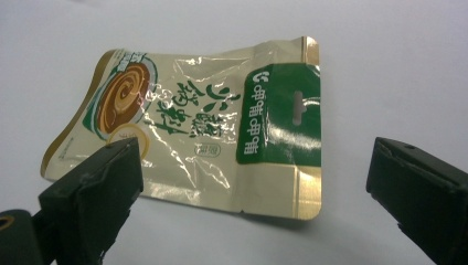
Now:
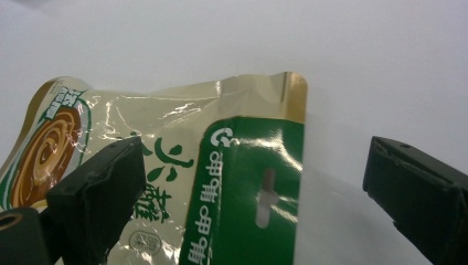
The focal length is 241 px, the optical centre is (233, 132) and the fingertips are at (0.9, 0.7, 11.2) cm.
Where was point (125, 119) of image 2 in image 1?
[182, 70]
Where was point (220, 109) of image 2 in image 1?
[256, 63]
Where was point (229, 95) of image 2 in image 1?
[261, 54]
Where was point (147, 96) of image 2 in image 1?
[196, 57]
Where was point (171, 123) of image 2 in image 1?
[218, 73]
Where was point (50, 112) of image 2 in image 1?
[120, 67]
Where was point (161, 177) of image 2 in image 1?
[215, 108]
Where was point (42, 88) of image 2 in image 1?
[105, 55]
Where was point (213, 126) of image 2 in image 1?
[253, 72]
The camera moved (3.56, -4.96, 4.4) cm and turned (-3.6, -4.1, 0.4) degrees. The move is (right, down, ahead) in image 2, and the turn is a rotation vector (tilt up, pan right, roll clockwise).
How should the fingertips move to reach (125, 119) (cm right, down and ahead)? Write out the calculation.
Same point in image 1: (182, 70)
Lens distortion: small
With the camera's turn undone = (182, 70) rotated by (3.6, 4.1, -0.4) degrees = (199, 55)
Shift in x = 199 - 125 = 74 px
Pixels from centre = 199 - 233 = -34 px
Depth = (focal length * move right - pixels from centre * move ahead) / shift = (241 * 3.56 - (-34) * 4.4) / 74 = (857.96 - (-149.6)) / 74 = 1007.56 / 74 = 13.6 cm
Right of the camera = (x - centre x) * depth / focal length = (125 - 233) * 13.6 / 241 = -6.1 cm
Down from the camera = (y - centre y) * depth / focal length = (119 - 132) * 13.6 / 241 = -0.7 cm
From the fingertips = (right, down, depth) - fingertips = (-6.1, -0.7, 13.6) - (0.9, 0.7, 11.2) = (-7.0, -1.4, 2.4) cm
Between the fingers? no
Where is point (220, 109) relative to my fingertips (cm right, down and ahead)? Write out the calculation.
Same point in image 1: (256, 63)
Lens distortion: small
With the camera's turn undone = (256, 63) rotated by (3.6, 4.1, -0.4) degrees = (274, 45)
Shift in y = 45 - 109 = -64 px
Pixels from centre = 45 - 132 = -87 px
Depth = (focal length * move down - pixels from centre * move ahead) / shift = (241 * (-4.96) - (-87) * 4.4) / (-64) = (-1195.36 - (-382.8)) / (-64) = -812.56 / (-64) = 12.7 cm
Right of the camera = (x - centre x) * depth / focal length = (220 - 233) * 12.7 / 241 = -0.7 cm
Down from the camera = (y - centre y) * depth / focal length = (109 - 132) * 12.7 / 241 = -1.2 cm
From the fingertips = (right, down, depth) - fingertips = (-0.7, -1.2, 12.7) - (0.9, 0.7, 11.2) = (-1.6, -1.9, 1.5) cm
Between the fingers? no
